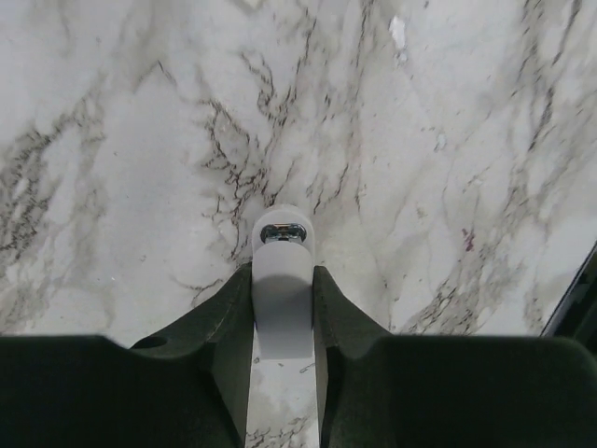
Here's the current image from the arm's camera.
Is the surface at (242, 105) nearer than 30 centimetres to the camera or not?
yes
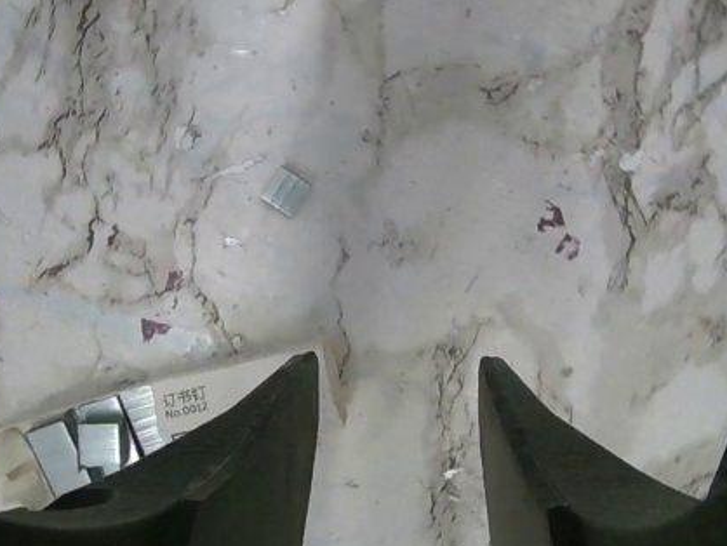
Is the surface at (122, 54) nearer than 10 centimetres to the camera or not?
no
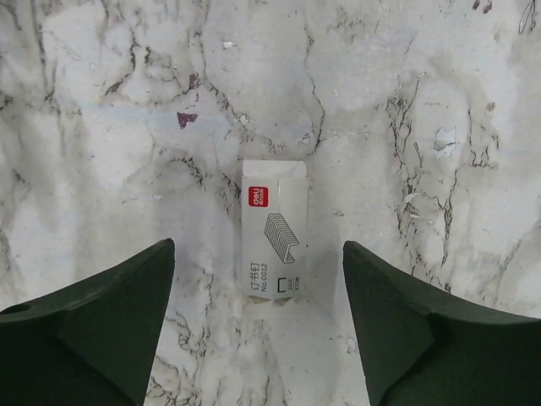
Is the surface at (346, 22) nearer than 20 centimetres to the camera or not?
yes
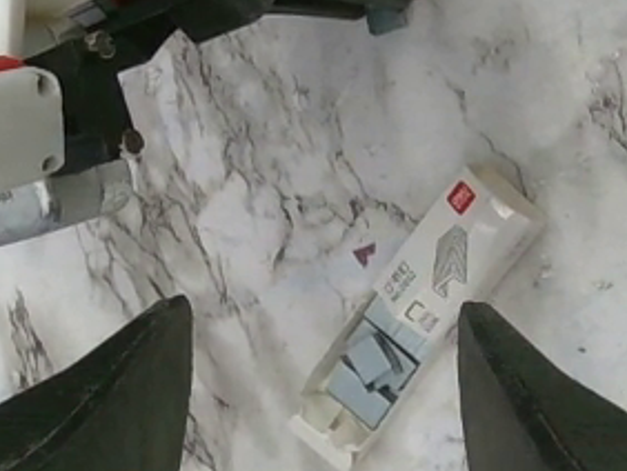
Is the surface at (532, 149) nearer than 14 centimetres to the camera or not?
no
